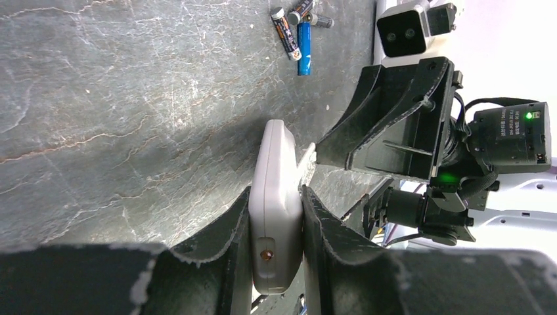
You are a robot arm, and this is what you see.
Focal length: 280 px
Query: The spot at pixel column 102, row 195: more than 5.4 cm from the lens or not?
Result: Yes
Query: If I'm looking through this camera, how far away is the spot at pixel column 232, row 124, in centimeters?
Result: Roughly 19.3 cm.
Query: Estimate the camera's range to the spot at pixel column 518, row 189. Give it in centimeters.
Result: 30.8 cm from the camera.
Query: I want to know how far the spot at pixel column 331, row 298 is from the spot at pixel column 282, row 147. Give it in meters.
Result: That's roughly 0.091 m.
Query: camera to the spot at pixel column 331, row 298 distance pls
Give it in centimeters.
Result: Around 6.1 cm.
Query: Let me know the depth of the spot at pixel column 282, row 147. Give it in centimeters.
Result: Approximately 14.5 cm.
